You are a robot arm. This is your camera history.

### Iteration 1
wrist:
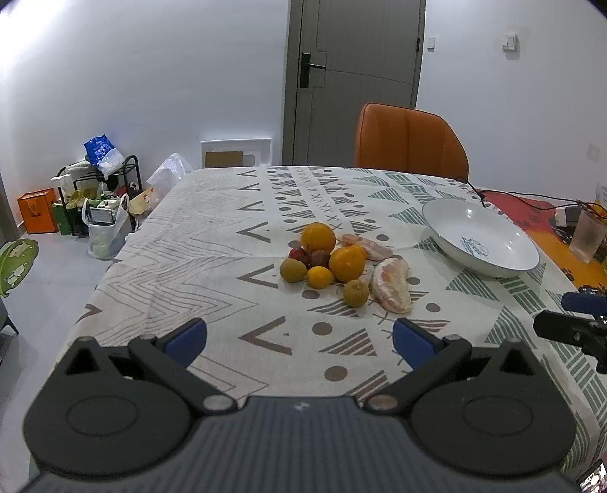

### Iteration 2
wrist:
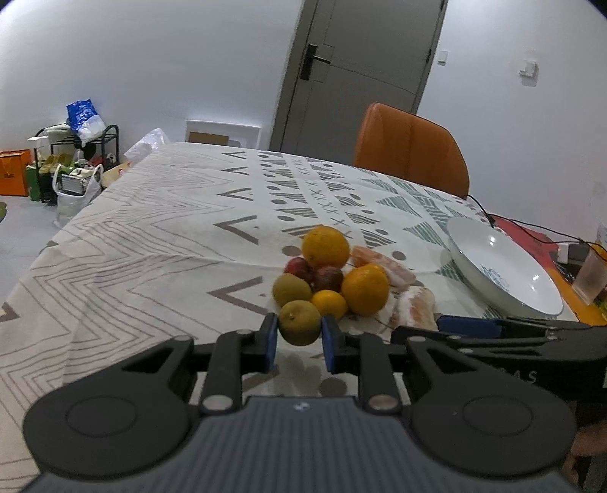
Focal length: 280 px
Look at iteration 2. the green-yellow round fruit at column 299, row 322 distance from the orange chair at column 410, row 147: 86 centimetres

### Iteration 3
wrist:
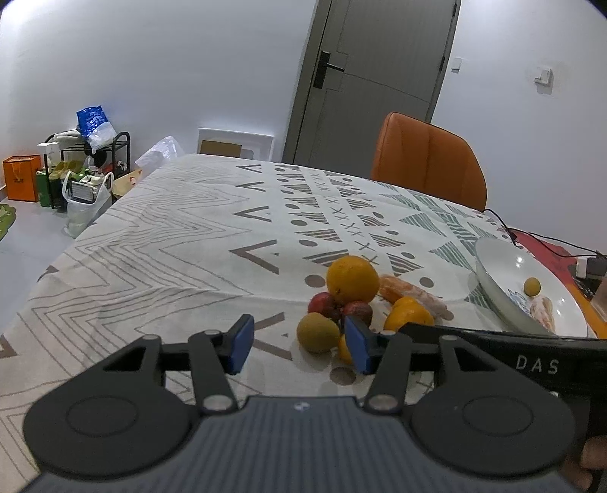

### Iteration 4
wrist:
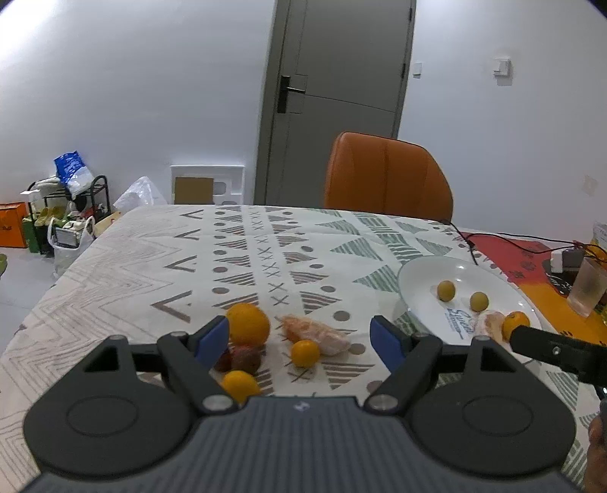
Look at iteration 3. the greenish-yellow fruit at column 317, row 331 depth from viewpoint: 17 centimetres
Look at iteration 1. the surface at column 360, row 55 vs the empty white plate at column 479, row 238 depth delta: 102 centimetres
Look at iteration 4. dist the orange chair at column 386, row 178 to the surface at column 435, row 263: 56 centimetres
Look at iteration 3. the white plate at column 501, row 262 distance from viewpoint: 33 centimetres
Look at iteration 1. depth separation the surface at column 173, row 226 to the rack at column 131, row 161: 120 centimetres
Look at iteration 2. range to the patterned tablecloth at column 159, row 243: 23 centimetres
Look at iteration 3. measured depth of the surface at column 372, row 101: 149 centimetres
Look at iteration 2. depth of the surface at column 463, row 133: 119 centimetres
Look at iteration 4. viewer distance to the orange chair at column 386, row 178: 85 centimetres
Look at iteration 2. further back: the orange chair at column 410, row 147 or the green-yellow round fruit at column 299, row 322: the orange chair
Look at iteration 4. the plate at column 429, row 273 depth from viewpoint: 35 centimetres
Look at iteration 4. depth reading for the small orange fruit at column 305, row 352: 22 centimetres
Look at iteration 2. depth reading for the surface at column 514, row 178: 90 centimetres
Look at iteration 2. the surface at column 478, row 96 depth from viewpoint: 106 centimetres
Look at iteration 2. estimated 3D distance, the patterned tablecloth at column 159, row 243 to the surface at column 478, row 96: 153 centimetres
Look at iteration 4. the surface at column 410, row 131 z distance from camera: 154 centimetres
